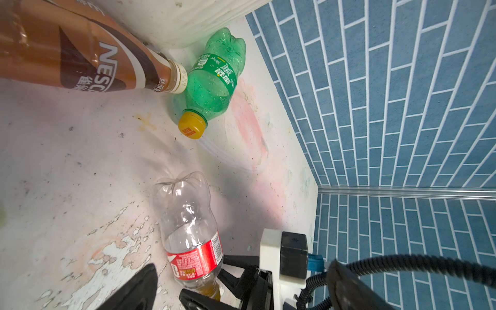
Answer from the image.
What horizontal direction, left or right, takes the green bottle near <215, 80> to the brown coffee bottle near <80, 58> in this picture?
left
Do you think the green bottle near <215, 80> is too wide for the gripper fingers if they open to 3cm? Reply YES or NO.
YES.
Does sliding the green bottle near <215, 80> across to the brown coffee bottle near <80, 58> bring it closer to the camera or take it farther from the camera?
closer
